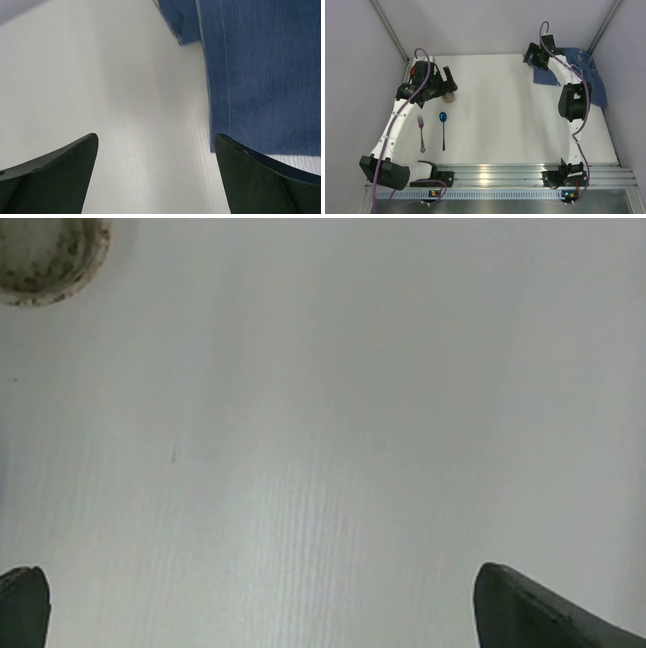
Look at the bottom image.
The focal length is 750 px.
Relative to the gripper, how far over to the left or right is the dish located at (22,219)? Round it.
Left: 11 centimeters.
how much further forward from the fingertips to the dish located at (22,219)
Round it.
24 centimeters.
